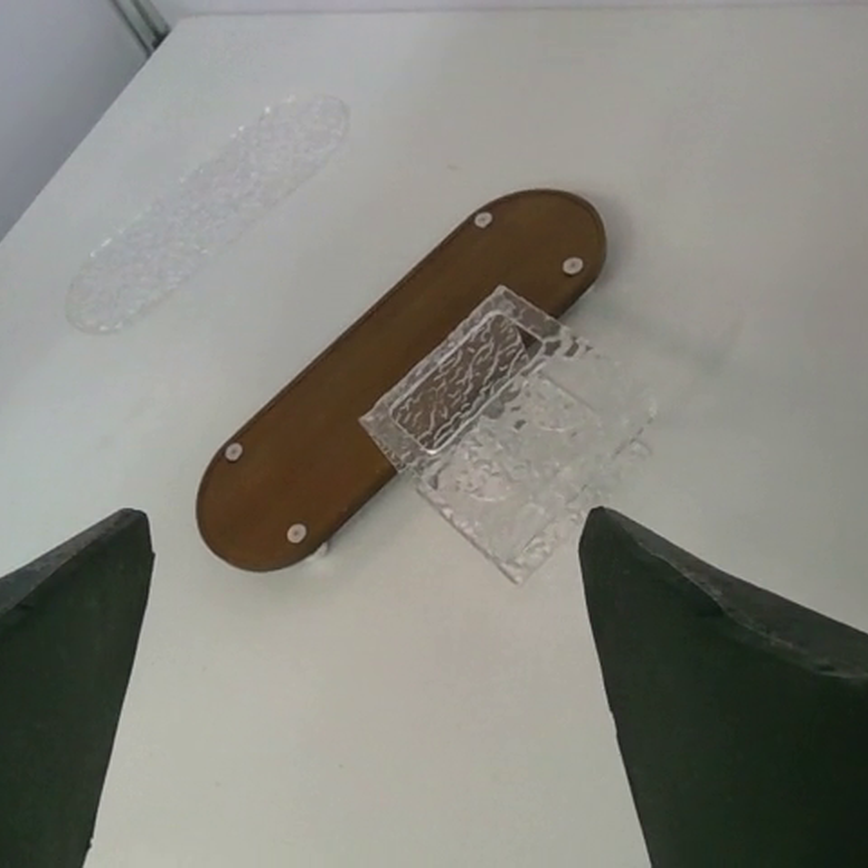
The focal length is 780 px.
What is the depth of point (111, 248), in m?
0.70
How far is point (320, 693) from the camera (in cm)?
41.4
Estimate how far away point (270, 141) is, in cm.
68.6
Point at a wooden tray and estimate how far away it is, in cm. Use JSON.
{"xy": [297, 471], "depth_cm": 45.9}
